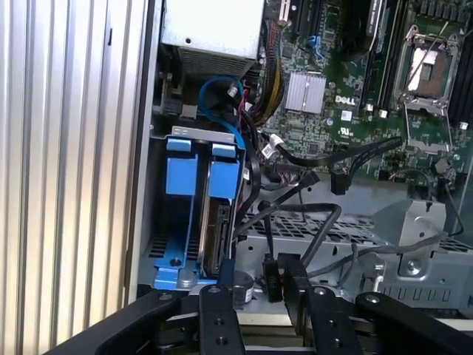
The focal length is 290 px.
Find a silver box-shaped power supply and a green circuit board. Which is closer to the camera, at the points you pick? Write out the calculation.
Silver box-shaped power supply: pixel (217, 44), depth ≈ 18.8 cm
Green circuit board: pixel (311, 134), depth ≈ 35.7 cm
Comparison: 18.8 < 35.7
Closer to the camera: silver box-shaped power supply
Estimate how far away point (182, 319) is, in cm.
10.2
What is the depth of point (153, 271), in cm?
23.7
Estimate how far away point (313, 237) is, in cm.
31.1
